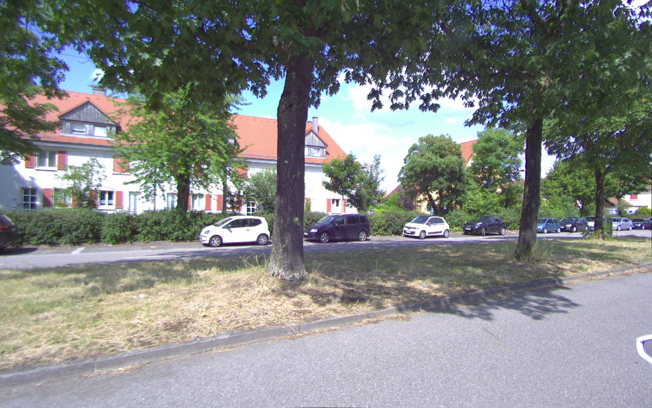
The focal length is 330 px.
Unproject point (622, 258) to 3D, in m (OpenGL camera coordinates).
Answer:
(8.73, -1.47, -9.93)

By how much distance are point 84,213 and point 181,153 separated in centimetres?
541

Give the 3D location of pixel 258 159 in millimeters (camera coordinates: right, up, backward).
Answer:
(-6532, 4181, -31288)

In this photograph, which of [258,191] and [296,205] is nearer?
[296,205]

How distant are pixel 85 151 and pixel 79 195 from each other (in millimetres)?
11622

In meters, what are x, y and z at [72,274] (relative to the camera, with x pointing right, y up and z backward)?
(-5.24, -1.33, -6.84)

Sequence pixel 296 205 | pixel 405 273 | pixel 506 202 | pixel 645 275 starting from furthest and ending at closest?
pixel 506 202 → pixel 645 275 → pixel 405 273 → pixel 296 205

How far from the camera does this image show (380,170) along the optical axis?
82.2ft

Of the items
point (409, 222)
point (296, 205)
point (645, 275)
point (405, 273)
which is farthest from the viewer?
point (409, 222)

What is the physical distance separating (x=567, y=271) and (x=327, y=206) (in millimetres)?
27692

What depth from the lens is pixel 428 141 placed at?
31.2 m

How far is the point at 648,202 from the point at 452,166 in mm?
62563

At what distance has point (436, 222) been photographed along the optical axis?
80.6 ft

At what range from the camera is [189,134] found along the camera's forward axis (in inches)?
742

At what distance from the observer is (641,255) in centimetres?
1016

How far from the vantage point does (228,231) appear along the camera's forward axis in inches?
666

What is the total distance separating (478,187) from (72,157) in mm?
34652

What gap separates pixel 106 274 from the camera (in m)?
6.91

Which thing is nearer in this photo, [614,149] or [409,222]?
[614,149]

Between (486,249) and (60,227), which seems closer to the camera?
(486,249)

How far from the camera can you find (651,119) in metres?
14.1

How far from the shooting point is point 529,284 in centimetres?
644

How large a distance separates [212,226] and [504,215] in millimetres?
27135
